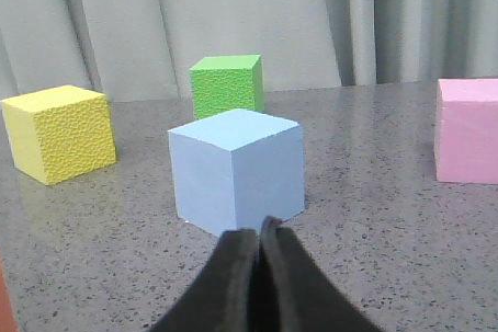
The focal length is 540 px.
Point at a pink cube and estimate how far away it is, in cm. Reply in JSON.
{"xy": [488, 118], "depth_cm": 35.4}
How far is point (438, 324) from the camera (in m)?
0.240
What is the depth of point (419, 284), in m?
0.268
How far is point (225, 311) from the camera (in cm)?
8.1
